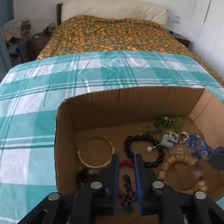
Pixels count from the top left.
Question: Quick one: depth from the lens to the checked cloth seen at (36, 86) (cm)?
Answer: 37.0 centimetres

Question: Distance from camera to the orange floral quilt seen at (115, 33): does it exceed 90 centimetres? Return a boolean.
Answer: true

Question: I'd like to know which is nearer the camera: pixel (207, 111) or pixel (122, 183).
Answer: pixel (122, 183)

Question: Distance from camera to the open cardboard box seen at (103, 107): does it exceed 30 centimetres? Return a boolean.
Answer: false

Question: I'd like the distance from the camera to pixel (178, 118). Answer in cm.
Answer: 27.4 centimetres

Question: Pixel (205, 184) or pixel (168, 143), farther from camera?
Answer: pixel (168, 143)

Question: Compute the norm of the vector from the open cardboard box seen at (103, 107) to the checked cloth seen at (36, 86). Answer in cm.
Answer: 26.8 centimetres

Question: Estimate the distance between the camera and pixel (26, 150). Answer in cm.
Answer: 23.3 centimetres

